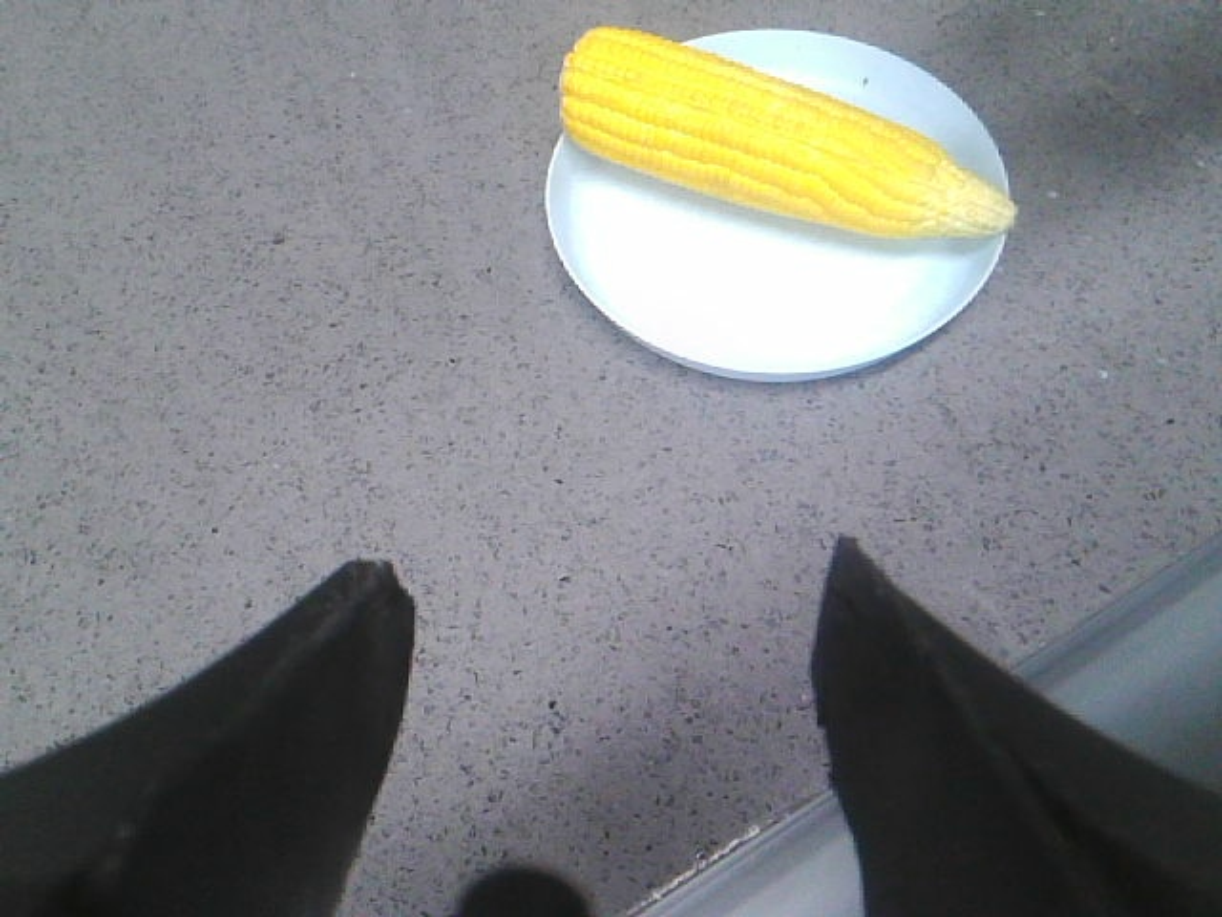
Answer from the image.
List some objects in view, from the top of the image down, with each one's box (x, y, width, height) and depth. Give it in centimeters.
1. yellow corn cob: [561, 27, 455, 210]; 35.5 cm
2. white plate: [546, 31, 462, 351]; 37.5 cm

